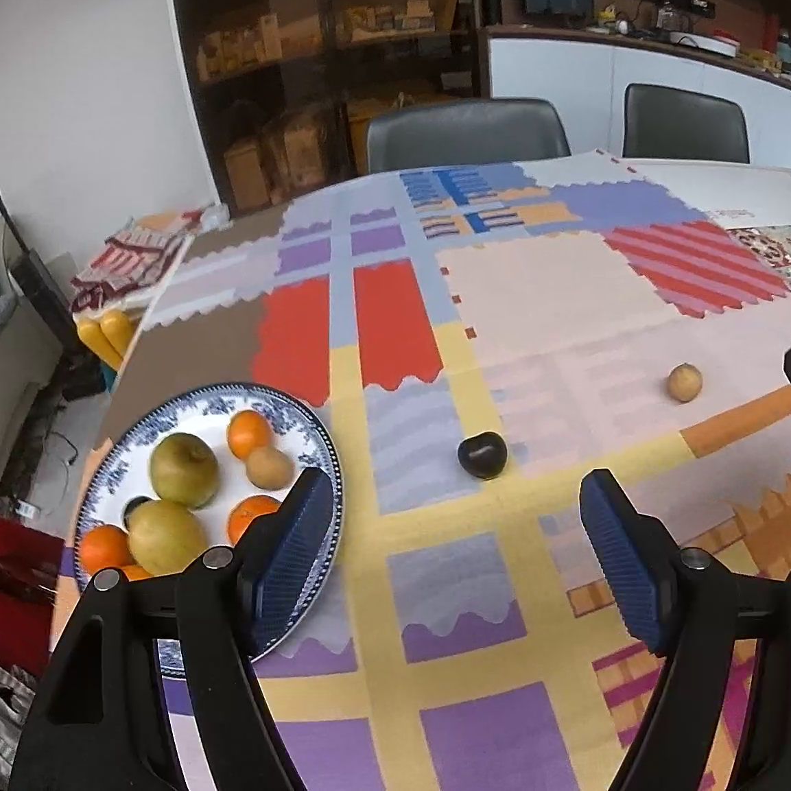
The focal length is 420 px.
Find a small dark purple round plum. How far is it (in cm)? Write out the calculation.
Position in the image: (482, 453)
Endpoints: (461, 466), (506, 448)
Size in the image = sqrt((506 - 461)**2 + (466 - 448)**2) = 48 px
True size ~ 2.7 cm
Distance = focal length * true size / size in the image = 420 * 2.7 / 48 = 23.6 cm
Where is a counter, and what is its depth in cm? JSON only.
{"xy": [530, 284], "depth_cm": 38.2}
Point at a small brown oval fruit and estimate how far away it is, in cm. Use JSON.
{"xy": [269, 467], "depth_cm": 23.0}
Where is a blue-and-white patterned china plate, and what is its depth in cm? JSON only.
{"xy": [317, 442], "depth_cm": 25.3}
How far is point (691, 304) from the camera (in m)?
0.35
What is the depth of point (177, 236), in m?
1.10
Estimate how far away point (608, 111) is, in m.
1.06
